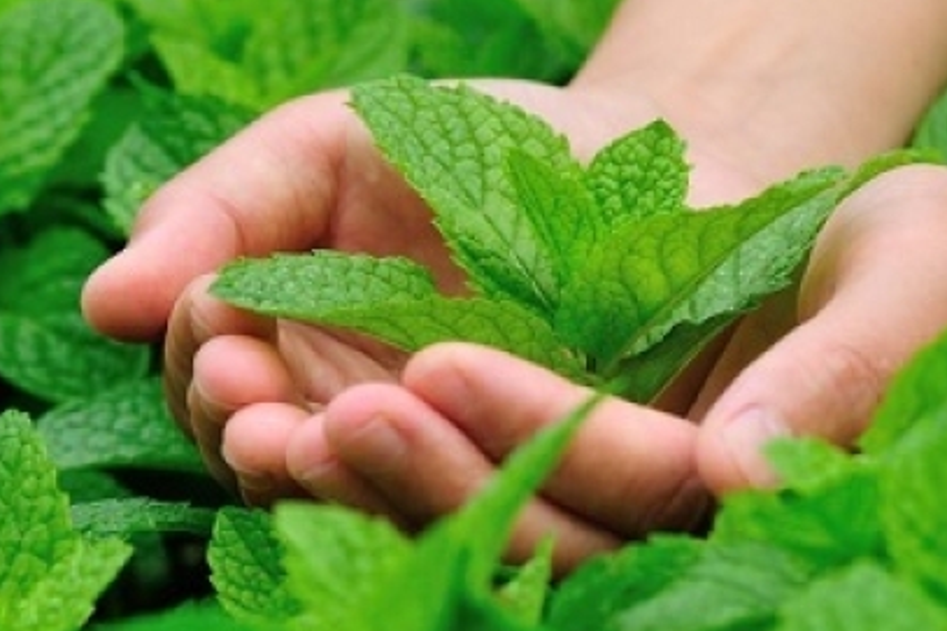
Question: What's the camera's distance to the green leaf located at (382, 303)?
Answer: 69.1 centimetres.

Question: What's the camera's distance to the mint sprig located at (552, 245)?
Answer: 71.5 centimetres.

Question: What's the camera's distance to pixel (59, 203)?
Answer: 89.4 centimetres.

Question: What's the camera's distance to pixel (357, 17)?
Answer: 89.3 centimetres.

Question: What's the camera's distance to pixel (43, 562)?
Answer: 68.4 centimetres.

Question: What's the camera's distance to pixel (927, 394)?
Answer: 63.1 centimetres.

